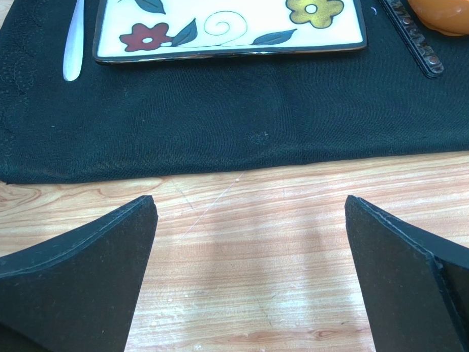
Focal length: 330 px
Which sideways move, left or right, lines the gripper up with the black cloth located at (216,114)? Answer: left
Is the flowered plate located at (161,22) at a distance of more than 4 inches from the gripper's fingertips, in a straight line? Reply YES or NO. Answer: YES
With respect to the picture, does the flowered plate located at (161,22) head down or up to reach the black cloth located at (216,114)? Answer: down
